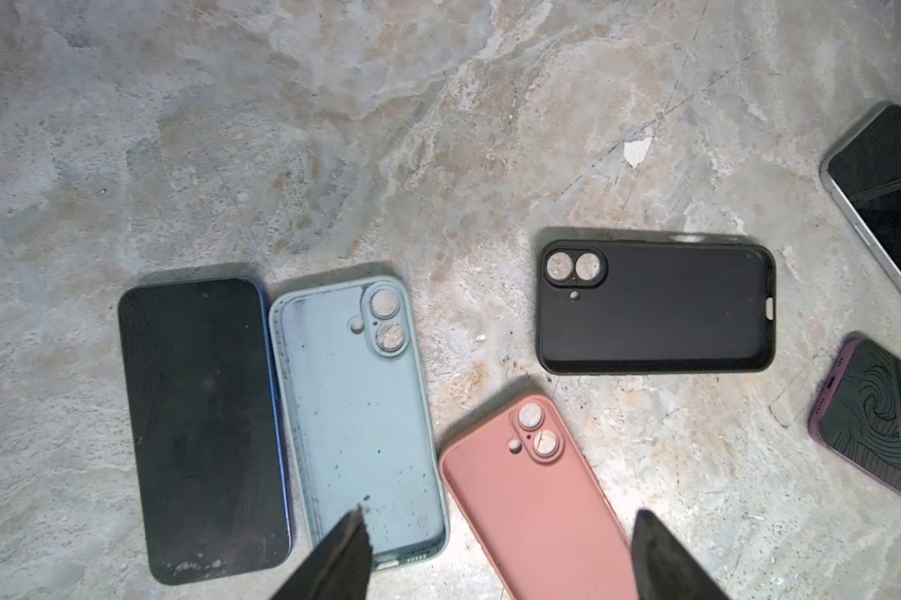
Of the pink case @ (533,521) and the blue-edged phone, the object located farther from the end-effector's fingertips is the blue-edged phone.
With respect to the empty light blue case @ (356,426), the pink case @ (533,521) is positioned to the right in the frame.
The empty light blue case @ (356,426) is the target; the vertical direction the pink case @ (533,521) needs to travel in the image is up.
